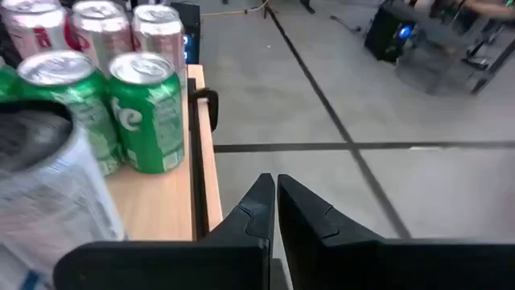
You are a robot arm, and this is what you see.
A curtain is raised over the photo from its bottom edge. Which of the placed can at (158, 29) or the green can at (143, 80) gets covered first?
the green can

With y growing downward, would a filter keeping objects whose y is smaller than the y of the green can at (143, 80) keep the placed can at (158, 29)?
yes

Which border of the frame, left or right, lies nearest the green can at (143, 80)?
left

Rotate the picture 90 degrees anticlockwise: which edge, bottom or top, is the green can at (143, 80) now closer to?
bottom

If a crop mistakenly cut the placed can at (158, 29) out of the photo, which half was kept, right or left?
right

